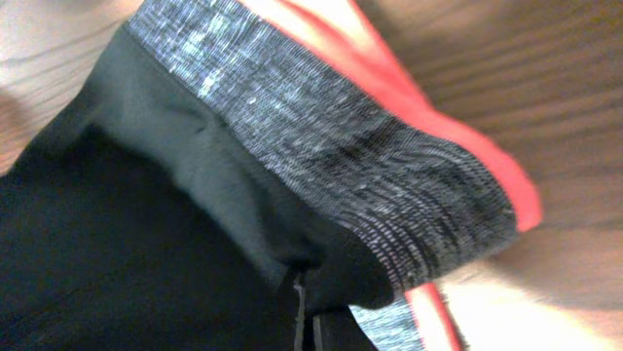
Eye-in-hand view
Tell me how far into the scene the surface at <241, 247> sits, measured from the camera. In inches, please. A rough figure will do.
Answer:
Approximately 5 in
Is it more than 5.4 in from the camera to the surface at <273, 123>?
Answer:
No
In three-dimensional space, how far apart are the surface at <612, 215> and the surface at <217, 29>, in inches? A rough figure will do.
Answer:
Approximately 6 in
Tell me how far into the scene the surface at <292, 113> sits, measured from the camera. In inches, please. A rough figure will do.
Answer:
Approximately 4 in
